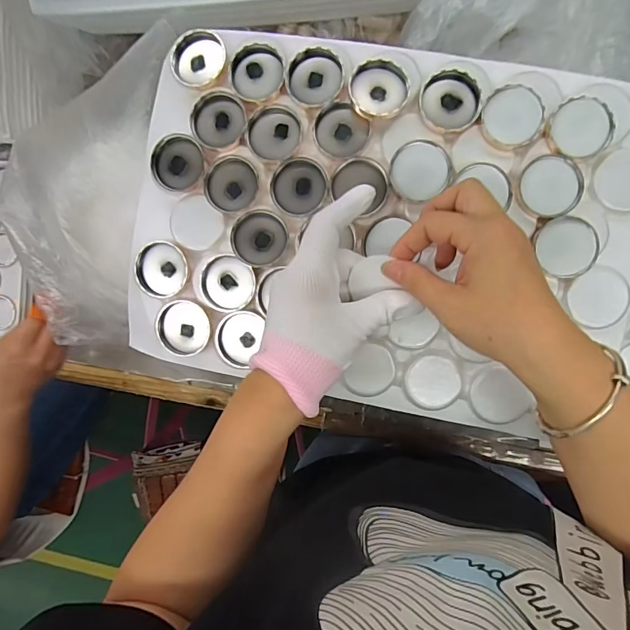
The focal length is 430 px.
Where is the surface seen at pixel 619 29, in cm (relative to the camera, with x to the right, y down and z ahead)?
(28.5, -26.8, 40.2)

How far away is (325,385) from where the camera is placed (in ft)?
0.908

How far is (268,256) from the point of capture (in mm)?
366

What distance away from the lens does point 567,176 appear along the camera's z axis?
33.9 cm

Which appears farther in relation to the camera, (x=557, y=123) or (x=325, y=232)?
(x=557, y=123)

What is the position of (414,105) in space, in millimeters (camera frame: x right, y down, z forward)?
(82, -173, 354)

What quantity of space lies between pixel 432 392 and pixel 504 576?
0.169 metres

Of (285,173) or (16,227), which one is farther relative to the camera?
(16,227)

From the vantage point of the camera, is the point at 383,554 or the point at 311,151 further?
the point at 311,151

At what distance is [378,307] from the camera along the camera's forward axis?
0.291m

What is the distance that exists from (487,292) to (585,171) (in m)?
0.189

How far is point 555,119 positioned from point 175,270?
338 millimetres

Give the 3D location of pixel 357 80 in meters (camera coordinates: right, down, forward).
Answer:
(0.034, -0.190, 0.347)

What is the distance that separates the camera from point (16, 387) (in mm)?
516

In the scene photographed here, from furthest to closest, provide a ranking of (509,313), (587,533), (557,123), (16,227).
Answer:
(16,227), (557,123), (587,533), (509,313)

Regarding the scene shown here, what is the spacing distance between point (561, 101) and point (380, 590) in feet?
1.199

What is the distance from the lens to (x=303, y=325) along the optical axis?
0.271 metres

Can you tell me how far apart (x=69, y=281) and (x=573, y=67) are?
58.9 cm

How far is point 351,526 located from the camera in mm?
261

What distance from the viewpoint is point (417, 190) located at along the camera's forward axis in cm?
35.3

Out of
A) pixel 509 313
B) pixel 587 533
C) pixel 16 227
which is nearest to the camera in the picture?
pixel 509 313

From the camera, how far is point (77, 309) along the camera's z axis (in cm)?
53.8

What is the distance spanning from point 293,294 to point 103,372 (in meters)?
0.513
